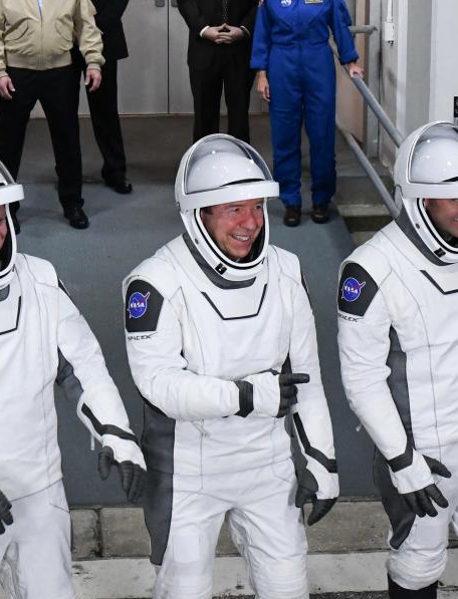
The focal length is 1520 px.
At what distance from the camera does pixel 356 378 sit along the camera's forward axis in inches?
184

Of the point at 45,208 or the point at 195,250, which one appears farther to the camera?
the point at 45,208

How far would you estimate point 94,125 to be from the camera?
8964 millimetres

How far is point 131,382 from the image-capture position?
7.45m

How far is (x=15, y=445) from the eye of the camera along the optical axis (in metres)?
4.29

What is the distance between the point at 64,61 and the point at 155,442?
13.1 ft

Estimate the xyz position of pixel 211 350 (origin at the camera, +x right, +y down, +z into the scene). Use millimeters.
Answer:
(-51, 150, 4472)

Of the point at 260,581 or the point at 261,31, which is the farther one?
the point at 261,31

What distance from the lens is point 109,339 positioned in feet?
25.0

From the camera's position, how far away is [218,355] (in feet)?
14.7

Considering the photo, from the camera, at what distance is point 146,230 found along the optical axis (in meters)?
8.39

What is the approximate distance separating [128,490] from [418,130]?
146 centimetres

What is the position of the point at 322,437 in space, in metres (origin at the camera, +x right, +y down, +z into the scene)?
(0.29, 0.42, 4.63)

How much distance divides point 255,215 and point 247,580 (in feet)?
6.53

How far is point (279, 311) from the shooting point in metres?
4.56

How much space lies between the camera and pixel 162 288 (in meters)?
4.46

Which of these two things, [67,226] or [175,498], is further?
[67,226]

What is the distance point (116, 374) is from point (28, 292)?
3107 millimetres

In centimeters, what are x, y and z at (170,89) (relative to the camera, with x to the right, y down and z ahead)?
(-47, -167, 1201)

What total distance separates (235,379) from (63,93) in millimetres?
4043

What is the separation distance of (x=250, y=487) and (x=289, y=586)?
327 mm
